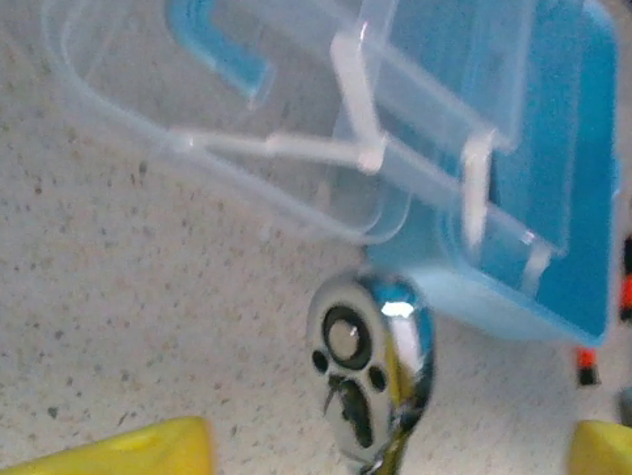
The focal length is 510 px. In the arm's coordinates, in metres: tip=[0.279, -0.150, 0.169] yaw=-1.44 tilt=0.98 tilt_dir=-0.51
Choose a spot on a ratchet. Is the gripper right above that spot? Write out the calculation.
Ratchet: pixel (369, 353)
Spot straight below the gripper: (366, 445)
Offset right in the image ≈ -0.003 m
Offset up in the image ≈ 0.017 m
Image right, in the arm's axes = (cos(yaw), sin(yaw)) = (cos(-1.44), sin(-1.44)) = (0.130, -0.991)
Image up, in the arm's axes = (-sin(yaw), cos(yaw)) = (0.991, 0.130)
Move = offset right * image right + offset up * image up = -0.003 * (0.130, -0.991) + 0.017 * (0.991, 0.130) = (0.016, 0.005) m
Goal = tip + move = (0.279, -0.150) + (0.016, 0.005) = (0.295, -0.145) m
Length of the move = sqrt(0.016^2 + 0.005^2) = 0.017 m
Lined up (within 0.02 m)? 0.017 < 0.02, so yes
